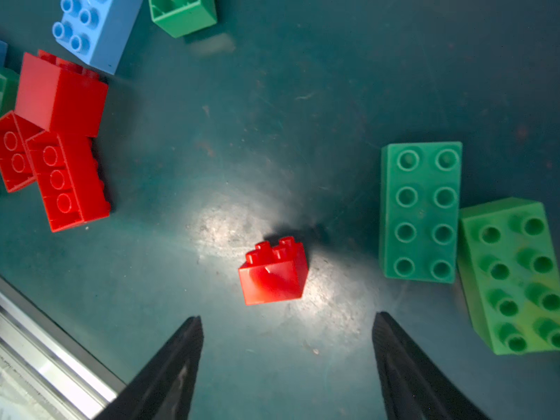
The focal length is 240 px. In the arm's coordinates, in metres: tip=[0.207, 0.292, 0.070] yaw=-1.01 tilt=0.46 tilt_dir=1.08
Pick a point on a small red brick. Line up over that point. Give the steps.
Small red brick: at (275, 274)
Going straight down, the gripper lands at: (289, 295)
Offset right in the image ≈ -0.008 m
Offset up in the image ≈ 0.011 m
Image right, in the arm's axes = (cos(yaw), sin(yaw)) = (cos(-1.01), sin(-1.01)) = (0.532, -0.847)
Image up, in the arm's axes = (-sin(yaw), cos(yaw)) = (0.847, 0.532)
Move = offset right × image right + offset up × image up = -0.008 × (0.532, -0.847) + 0.011 × (0.847, 0.532) = (0.005, 0.013) m
Target = tip + move = (0.207, 0.292) + (0.005, 0.013) = (0.212, 0.305) m
Length of the move = √(0.005² + 0.013²) = 0.014 m
Lined up before moving (within 0.02 m)? 0.014 < 0.02, so yes
